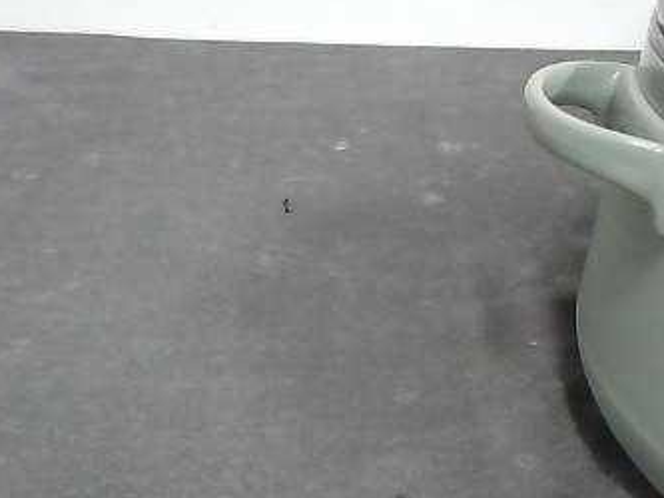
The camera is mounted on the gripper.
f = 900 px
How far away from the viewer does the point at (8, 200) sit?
476 mm

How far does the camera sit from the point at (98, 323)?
377 mm

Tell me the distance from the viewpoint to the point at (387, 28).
729 mm

